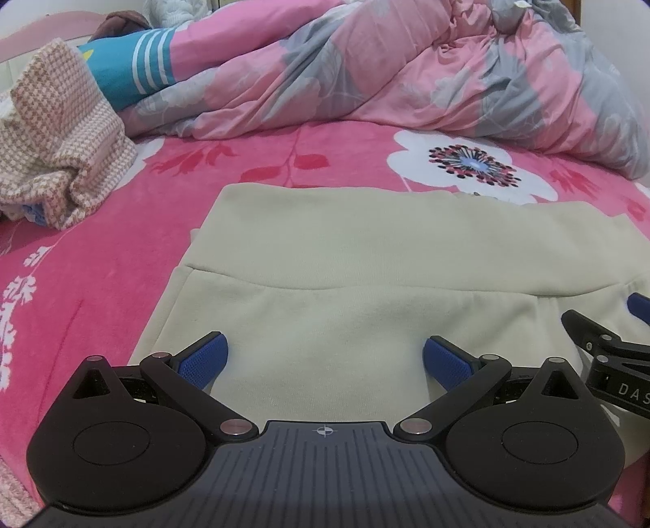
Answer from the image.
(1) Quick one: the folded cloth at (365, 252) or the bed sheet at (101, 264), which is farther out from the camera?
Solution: The bed sheet is further away.
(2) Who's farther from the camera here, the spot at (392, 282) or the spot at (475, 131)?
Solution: Looks like the spot at (475, 131).
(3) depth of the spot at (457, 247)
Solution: Estimated at 18.2 centimetres.
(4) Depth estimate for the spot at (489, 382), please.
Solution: That's 7.5 centimetres.
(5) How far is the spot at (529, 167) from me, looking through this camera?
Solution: 38.5 centimetres or so.
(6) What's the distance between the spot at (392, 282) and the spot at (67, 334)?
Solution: About 23.0 centimetres apart.
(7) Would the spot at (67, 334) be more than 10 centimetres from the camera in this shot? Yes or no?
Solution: yes
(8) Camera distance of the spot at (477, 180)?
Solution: Its depth is about 33.2 centimetres.
